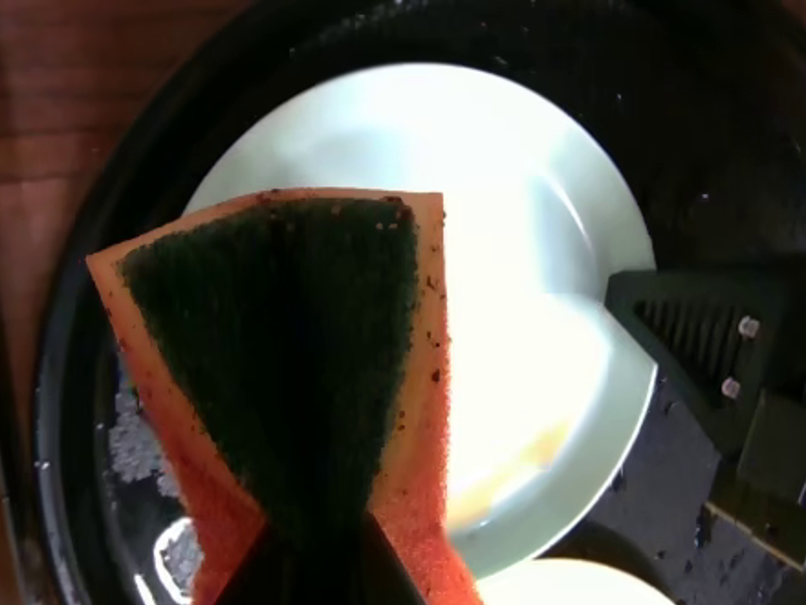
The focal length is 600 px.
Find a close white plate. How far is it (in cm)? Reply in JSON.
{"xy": [407, 127], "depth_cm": 20.9}
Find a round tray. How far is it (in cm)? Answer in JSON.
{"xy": [707, 94], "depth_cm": 23.5}
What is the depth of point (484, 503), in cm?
23.6
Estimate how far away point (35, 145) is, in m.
0.19
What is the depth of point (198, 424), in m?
0.09
